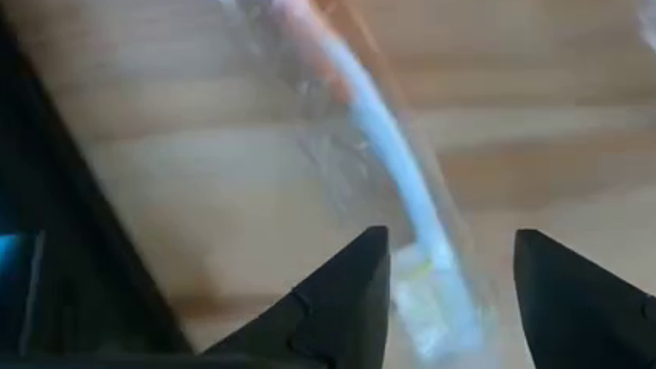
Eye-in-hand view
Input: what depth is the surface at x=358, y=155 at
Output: The distance from the camera to the surface at x=358, y=155 is 106 millimetres.
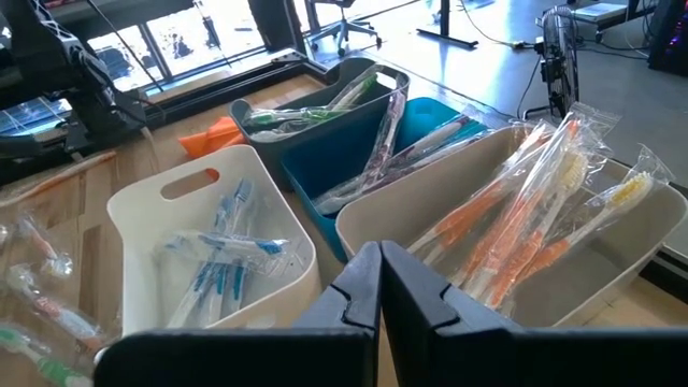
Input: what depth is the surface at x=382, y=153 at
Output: The distance from the camera to the surface at x=382, y=153 is 353 millimetres.
